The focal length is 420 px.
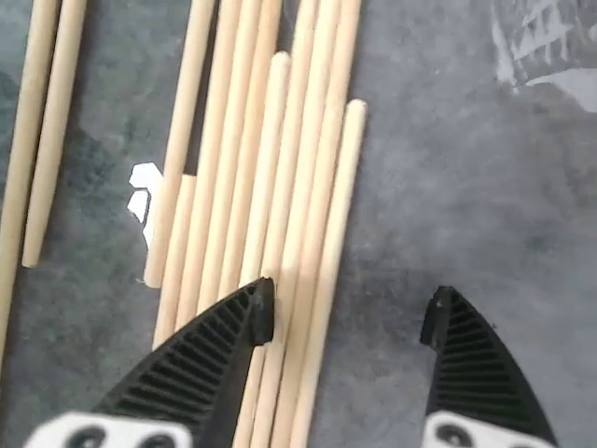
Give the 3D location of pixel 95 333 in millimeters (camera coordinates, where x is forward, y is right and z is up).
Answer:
(135, -68, -35)

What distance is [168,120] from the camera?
12.7 centimetres

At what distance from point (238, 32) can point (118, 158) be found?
52 mm

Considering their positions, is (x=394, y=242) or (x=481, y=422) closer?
(x=481, y=422)

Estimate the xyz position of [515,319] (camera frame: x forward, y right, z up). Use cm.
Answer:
(13.0, 6.4, -2.9)

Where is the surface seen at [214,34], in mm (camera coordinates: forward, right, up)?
(122, -27, 55)

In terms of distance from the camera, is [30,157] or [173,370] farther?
[30,157]

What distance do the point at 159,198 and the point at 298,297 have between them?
2.04 inches

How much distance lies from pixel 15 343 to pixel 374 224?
122 millimetres

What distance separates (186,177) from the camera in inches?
4.88

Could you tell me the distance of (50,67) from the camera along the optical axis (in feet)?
0.409

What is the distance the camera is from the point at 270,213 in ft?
0.418

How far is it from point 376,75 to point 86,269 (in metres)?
0.107

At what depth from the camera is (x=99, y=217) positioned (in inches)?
5.14

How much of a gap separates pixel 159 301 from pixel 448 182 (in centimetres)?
9.6

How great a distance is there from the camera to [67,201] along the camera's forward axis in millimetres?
130

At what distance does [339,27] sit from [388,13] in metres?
0.015

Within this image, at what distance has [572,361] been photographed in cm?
13.1

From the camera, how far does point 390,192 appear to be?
12.7 cm

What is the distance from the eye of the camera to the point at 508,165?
0.125 meters
